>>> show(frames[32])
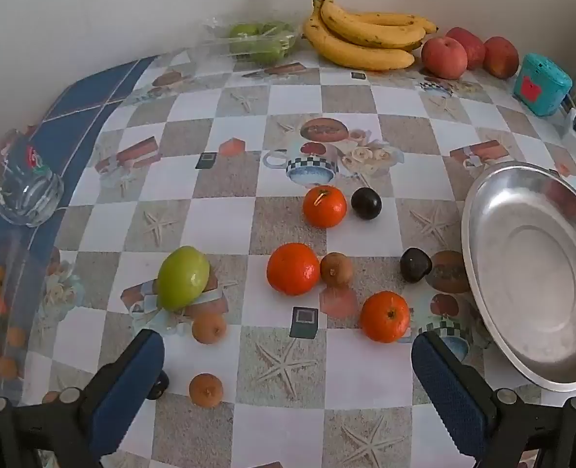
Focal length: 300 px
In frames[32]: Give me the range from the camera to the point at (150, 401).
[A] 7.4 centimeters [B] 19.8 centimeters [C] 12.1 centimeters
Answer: [B]
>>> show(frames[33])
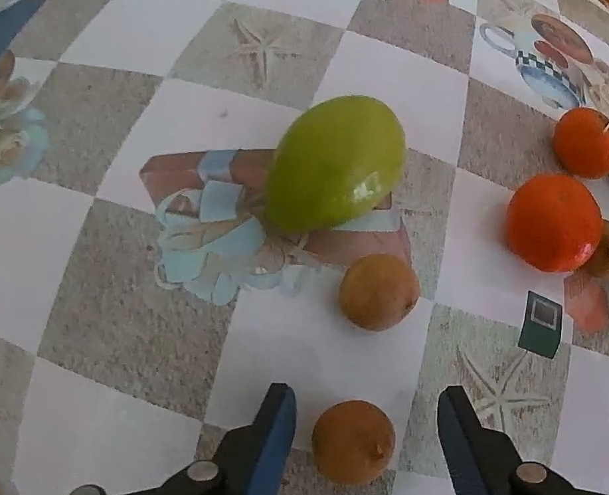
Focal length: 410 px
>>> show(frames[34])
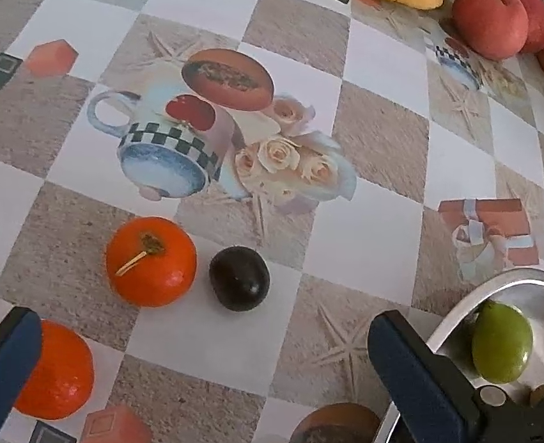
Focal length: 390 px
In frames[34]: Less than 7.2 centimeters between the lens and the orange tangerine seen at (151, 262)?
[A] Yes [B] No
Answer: [B]
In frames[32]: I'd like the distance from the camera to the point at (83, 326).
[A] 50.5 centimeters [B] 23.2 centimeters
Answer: [B]
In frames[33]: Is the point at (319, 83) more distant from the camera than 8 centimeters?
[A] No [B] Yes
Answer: [B]
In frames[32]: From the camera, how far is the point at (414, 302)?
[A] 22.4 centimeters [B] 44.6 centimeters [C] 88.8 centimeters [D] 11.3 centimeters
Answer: [A]
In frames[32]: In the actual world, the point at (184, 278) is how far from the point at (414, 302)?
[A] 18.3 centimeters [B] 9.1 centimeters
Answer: [A]
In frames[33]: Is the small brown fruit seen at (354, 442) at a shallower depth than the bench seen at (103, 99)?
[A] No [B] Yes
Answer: [B]
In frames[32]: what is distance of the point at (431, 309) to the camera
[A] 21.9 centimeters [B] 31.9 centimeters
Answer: [A]
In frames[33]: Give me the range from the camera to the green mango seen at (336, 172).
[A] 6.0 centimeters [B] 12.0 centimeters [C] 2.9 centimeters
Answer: [B]
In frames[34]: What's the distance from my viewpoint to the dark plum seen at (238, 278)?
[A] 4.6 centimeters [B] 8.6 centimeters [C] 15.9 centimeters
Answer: [C]
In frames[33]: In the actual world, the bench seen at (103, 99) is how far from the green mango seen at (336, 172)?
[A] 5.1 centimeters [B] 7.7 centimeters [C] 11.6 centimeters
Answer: [C]
